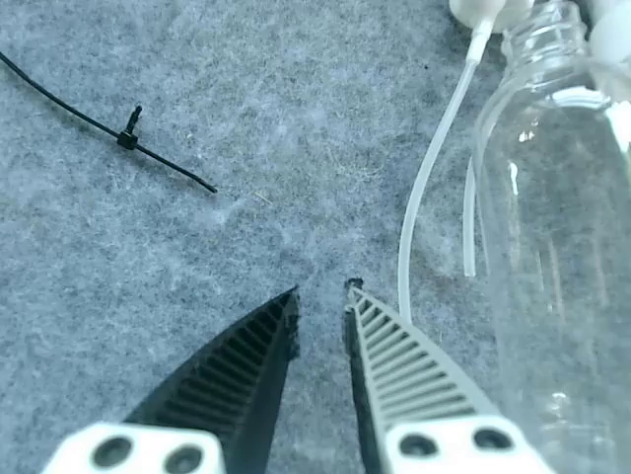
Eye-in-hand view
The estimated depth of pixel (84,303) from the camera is 14 cm.
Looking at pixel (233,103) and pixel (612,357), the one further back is pixel (233,103).
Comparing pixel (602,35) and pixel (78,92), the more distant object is pixel (78,92).
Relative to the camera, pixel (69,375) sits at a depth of 14 cm.
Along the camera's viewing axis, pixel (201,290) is 14 cm out.
